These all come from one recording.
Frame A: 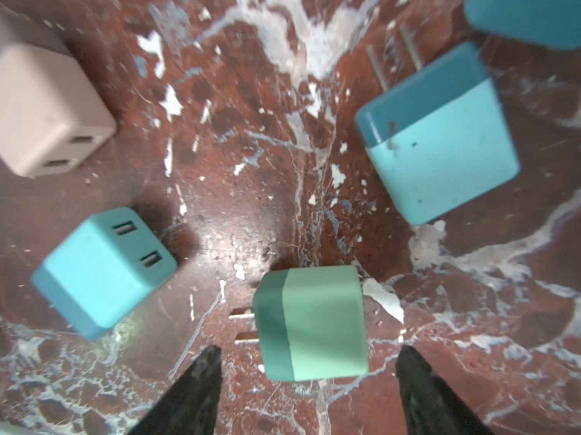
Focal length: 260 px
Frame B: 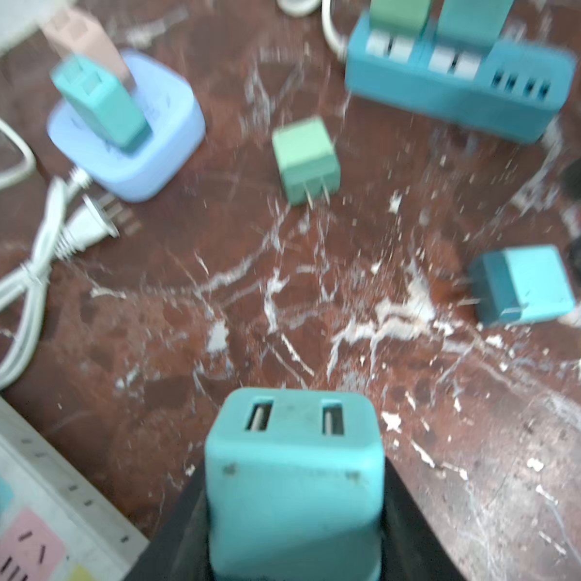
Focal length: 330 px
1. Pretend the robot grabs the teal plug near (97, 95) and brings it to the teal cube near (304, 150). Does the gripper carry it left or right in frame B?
Right
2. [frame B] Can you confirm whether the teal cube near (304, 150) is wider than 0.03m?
Yes
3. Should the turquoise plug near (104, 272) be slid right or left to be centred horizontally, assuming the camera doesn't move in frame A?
Right
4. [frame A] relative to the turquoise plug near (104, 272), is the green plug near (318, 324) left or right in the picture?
Right
